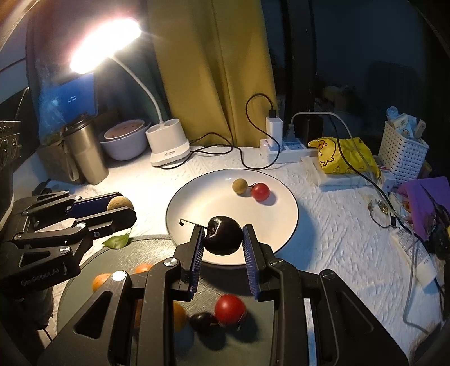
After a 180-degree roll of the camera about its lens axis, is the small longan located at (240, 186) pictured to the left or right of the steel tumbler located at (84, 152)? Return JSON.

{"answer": "left"}

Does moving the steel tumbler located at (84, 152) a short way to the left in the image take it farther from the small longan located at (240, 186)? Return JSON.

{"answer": "yes"}

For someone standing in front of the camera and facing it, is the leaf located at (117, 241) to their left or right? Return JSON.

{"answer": "right"}

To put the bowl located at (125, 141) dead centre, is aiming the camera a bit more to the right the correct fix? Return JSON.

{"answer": "no"}

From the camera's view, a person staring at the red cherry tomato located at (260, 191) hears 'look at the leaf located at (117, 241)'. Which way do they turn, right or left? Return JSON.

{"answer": "left"}

